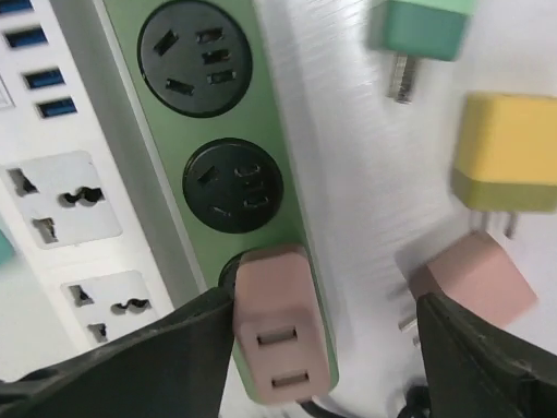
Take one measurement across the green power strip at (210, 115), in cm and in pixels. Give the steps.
Physical size ≈ 4.6 cm
Opposite edges: (153, 136), (274, 92)
Apparent size = √((274 − 153)² + (136 − 92)²) = 129 px
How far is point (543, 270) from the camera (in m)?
0.218
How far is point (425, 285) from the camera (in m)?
0.201
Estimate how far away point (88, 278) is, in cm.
17.1
